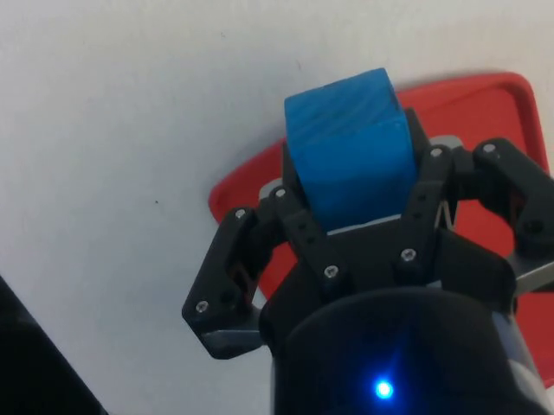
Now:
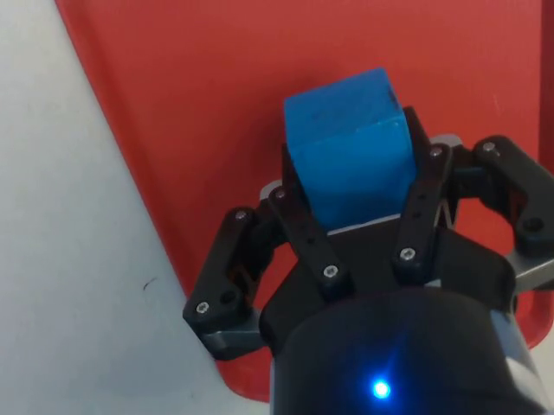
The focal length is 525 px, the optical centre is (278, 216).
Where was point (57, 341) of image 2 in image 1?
[221, 394]
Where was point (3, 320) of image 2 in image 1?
[186, 384]
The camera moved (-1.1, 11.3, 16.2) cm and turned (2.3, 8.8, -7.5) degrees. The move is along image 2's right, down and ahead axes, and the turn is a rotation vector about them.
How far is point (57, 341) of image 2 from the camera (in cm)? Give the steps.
Match in image 1: (221, 394)
Lens distortion: small
Corrected for the turn = (221, 394) rotated by (-2.3, -8.8, 7.5) degrees = (110, 409)
Parallax in y = 409 - 341 = 68 px
Pixels from centre = 409 - 216 = 193 px
Depth = (focal length · move down - pixels from centre · move ahead) / parallax = (525 · 11.3 - 193 · 16.2) / 68 = (5932.5 - 3126.6) / 68 = 2805.9 / 68 = 41.3 cm
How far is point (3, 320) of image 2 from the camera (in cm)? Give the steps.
Match in image 1: (186, 384)
Lens distortion: small
Corrected for the turn = (186, 384) rotated by (-2.3, -8.8, 7.5) degrees = (74, 396)
Parallax in y = 396 - 320 = 76 px
Pixels from centre = 396 - 216 = 180 px
Depth = (focal length · move down - pixels from centre · move ahead) / parallax = (525 · 11.3 - 180 · 16.2) / 76 = (5932.5 - 2916) / 76 = 3016.5 / 76 = 39.7 cm
